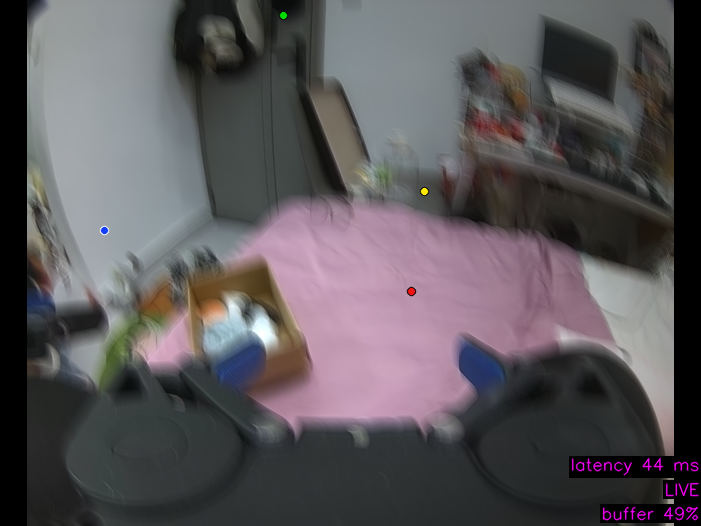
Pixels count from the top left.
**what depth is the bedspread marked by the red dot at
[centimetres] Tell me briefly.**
About 59.5cm.

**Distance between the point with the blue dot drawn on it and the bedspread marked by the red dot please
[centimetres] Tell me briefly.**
Approximately 137.3cm.

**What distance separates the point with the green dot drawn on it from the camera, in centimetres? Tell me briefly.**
Roughly 97.7cm.

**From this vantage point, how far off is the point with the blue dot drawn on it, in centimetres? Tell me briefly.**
101.6cm from the camera.

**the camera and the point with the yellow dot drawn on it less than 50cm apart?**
no

